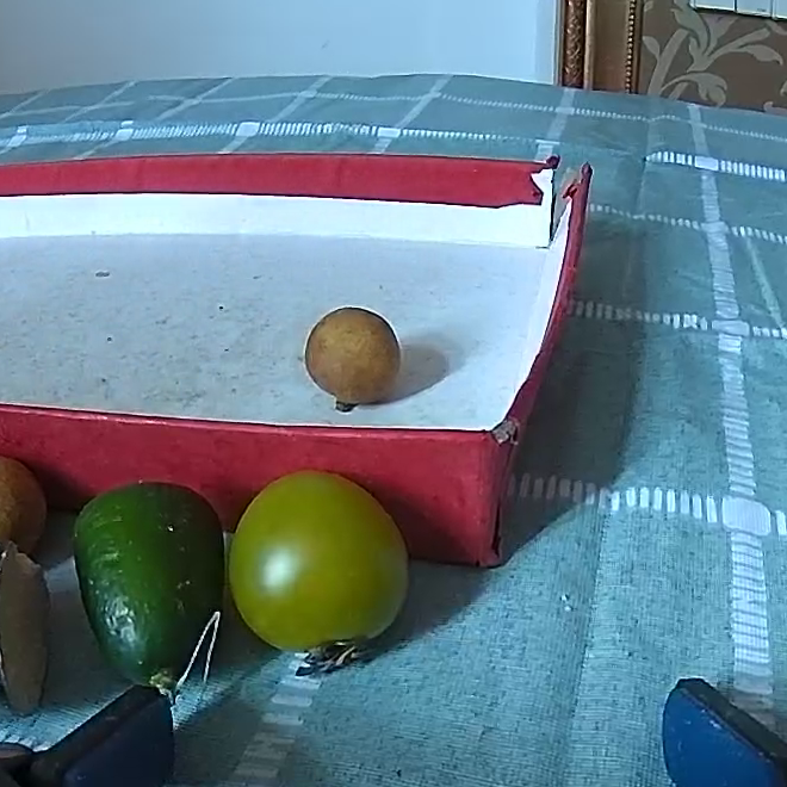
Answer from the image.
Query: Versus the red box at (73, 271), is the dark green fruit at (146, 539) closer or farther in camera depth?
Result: Closer
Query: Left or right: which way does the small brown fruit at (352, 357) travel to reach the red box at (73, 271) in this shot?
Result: Left
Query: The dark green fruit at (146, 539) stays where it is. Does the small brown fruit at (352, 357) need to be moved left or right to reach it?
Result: Left
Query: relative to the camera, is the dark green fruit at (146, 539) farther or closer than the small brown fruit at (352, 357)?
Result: Closer
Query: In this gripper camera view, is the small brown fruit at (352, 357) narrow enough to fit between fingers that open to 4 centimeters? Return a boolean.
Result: True
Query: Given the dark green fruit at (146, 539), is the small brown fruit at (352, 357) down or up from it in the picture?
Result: Up
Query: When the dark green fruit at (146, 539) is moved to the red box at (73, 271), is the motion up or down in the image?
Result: Up
